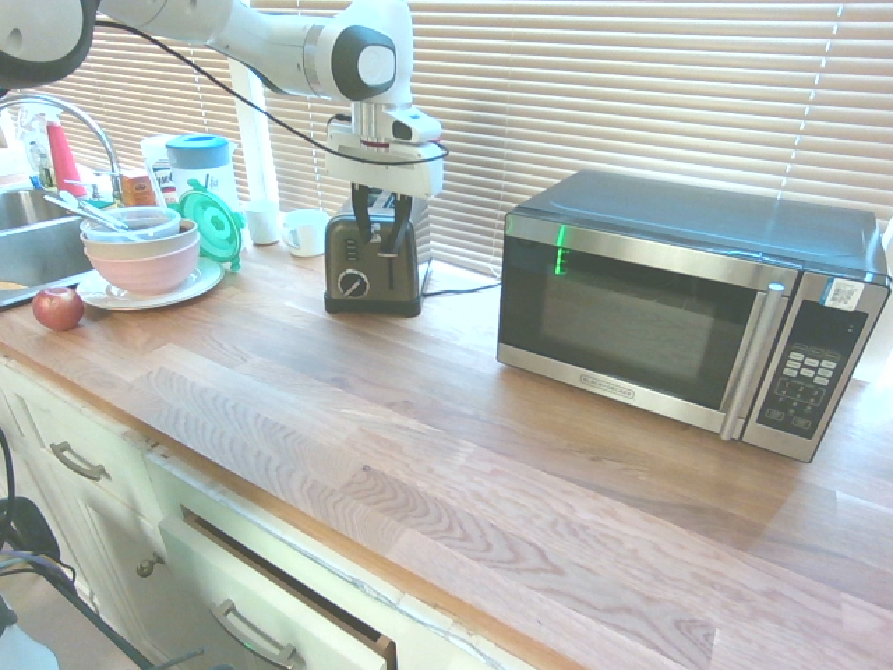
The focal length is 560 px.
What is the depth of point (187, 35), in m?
0.499
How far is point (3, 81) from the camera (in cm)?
35.2
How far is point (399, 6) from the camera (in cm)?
70.3
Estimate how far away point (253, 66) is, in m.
0.695
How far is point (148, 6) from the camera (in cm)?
45.8
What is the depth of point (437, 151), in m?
0.776
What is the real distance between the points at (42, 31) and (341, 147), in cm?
51.6
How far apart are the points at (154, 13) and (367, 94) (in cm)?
26.9
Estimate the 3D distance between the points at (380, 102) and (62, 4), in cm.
44.1
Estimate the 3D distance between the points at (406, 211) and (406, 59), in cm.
20.5
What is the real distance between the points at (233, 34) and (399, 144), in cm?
23.7
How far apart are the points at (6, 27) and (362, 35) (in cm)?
39.5
